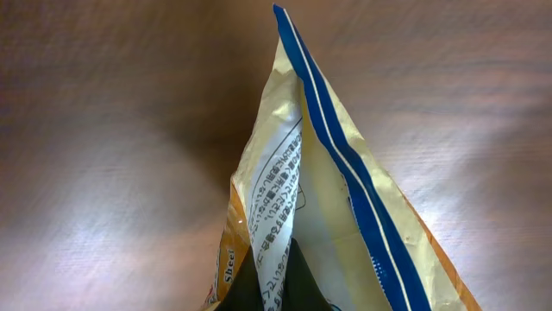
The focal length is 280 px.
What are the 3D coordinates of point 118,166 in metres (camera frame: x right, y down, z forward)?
(-0.083, 0.005, 0.147)

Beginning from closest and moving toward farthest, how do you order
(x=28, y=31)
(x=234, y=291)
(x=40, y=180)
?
(x=234, y=291)
(x=28, y=31)
(x=40, y=180)

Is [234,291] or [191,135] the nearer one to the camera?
[234,291]

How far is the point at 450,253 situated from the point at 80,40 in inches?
9.29

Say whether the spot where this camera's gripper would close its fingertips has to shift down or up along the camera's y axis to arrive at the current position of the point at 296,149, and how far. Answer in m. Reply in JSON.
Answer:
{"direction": "up", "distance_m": 0.035}

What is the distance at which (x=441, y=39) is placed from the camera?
130mm

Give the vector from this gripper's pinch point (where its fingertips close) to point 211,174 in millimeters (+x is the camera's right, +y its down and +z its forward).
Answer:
(-34, -24, 55)

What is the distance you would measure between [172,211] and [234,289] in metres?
0.10

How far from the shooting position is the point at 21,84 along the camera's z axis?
0.13 m

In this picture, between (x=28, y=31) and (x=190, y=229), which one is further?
(x=190, y=229)

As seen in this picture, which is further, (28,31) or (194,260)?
(194,260)

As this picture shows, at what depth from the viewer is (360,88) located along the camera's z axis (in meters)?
0.14

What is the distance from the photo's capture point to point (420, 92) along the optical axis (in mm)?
139

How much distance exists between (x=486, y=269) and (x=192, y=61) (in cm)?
22.2

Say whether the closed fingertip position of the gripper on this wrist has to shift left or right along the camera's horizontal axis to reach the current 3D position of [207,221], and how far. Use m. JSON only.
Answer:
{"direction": "left", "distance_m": 0.039}

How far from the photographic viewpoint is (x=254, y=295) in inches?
2.58

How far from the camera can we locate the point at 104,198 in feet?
0.50

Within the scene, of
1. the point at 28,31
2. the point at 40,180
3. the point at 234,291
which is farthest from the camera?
the point at 40,180

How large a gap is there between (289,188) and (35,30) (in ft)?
0.45

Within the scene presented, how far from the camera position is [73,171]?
0.15 metres

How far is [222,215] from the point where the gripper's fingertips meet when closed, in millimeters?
71

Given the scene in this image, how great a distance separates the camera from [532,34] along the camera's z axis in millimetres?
131

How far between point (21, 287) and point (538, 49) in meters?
0.32

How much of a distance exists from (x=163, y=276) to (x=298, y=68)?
0.512 ft

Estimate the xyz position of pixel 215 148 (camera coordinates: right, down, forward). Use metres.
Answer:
(-0.032, -0.004, 0.145)

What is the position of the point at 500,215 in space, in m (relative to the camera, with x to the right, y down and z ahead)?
(0.136, 0.036, 0.169)

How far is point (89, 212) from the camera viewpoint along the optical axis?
156 millimetres
